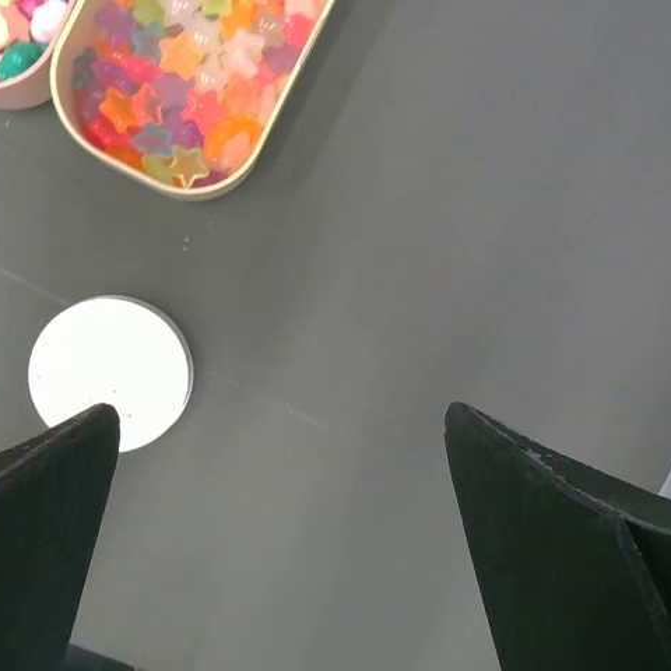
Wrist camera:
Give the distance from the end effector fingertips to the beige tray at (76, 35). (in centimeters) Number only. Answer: 21
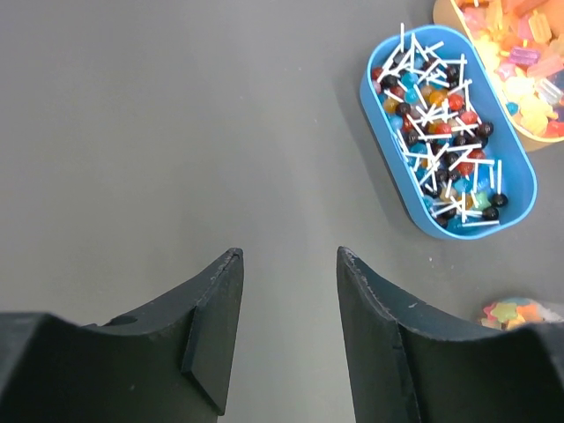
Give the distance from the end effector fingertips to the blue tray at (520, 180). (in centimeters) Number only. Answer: 26
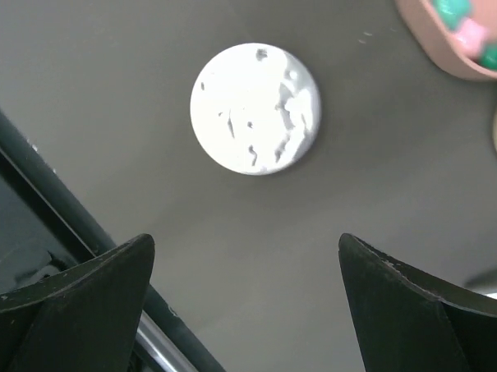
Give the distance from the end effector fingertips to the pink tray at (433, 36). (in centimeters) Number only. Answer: 15
